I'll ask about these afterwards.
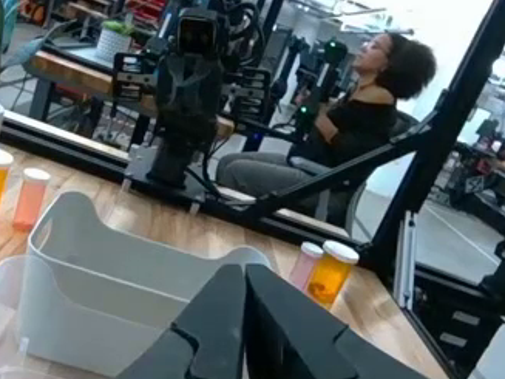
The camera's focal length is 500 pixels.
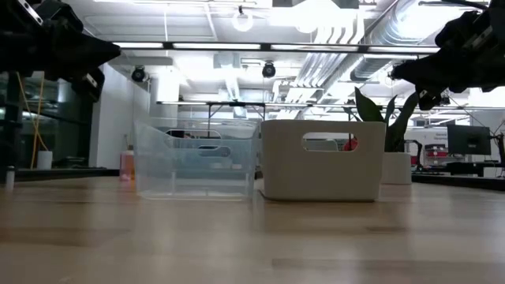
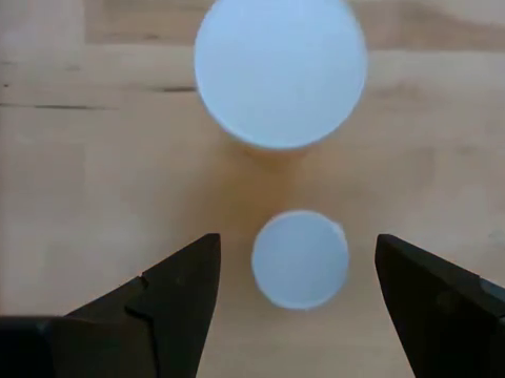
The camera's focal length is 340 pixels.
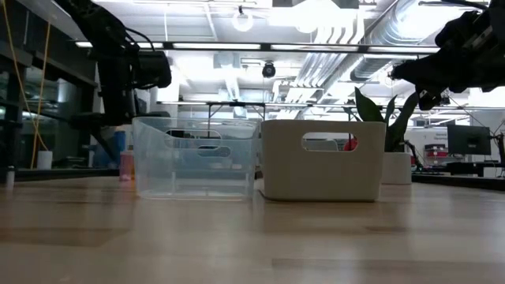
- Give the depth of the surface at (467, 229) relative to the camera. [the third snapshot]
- 5.9 inches
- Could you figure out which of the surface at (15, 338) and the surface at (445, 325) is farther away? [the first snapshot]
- the surface at (445, 325)
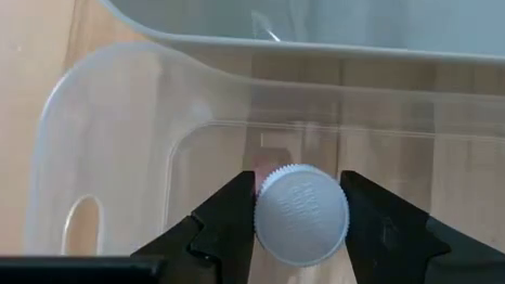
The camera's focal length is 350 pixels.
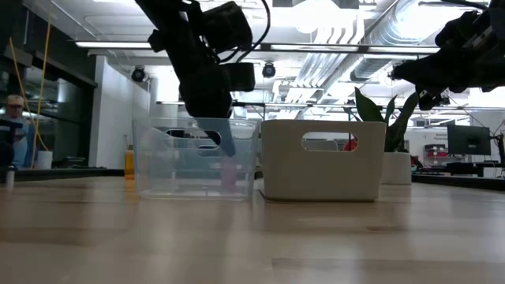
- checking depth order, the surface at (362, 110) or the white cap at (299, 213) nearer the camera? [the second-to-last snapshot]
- the white cap at (299, 213)
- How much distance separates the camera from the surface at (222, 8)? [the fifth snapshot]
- 6.4 inches
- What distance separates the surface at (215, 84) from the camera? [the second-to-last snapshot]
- 6.3 inches
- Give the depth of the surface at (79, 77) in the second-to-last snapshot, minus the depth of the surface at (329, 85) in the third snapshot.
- 3.0 inches
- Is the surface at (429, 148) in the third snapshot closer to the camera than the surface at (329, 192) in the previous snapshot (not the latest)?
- no
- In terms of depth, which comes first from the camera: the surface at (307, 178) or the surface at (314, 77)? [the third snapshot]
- the surface at (314, 77)
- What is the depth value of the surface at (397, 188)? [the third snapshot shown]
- 5.9 inches
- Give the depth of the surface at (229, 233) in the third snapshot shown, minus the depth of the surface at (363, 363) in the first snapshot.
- 3.5 inches
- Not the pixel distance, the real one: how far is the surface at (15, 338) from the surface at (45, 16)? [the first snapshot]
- 181.3 inches
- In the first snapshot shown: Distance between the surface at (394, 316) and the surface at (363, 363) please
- 26.0 inches
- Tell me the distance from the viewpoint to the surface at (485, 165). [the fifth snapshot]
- 6.2 inches
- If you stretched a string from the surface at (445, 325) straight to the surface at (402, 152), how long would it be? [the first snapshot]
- 12.0 inches
